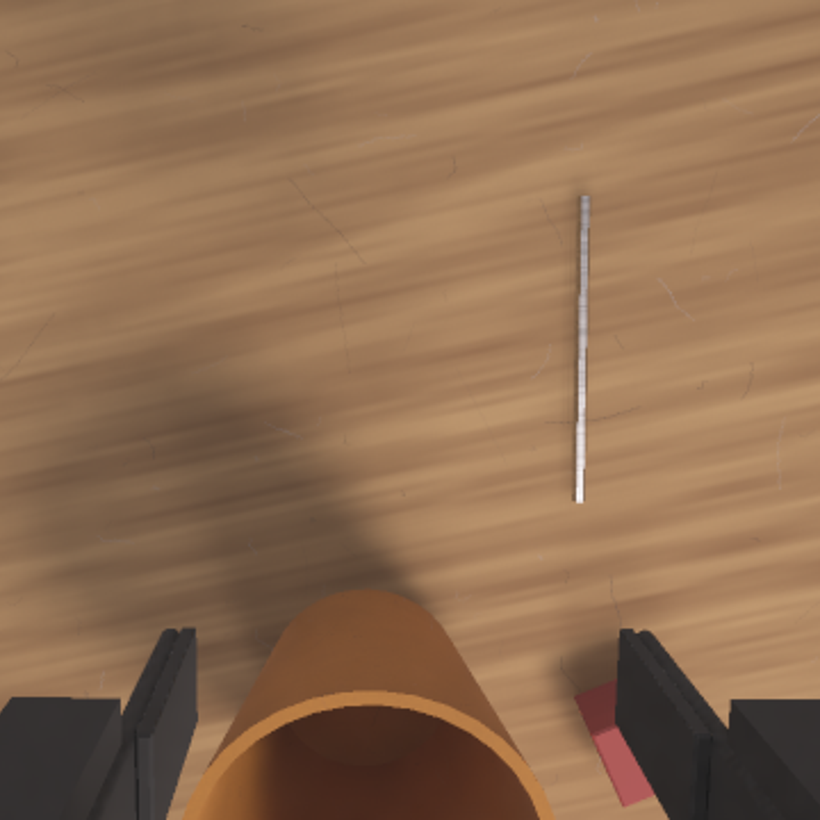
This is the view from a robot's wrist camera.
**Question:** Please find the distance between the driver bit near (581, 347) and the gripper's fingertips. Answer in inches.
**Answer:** 5.5 inches

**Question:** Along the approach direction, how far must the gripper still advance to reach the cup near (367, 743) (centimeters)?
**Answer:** 12.3 centimeters

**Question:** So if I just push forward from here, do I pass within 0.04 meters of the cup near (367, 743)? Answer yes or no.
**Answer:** no

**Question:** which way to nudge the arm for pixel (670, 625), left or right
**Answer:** right

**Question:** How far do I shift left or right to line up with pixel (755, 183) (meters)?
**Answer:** 0.100 meters right

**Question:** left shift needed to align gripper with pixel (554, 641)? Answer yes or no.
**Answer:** no

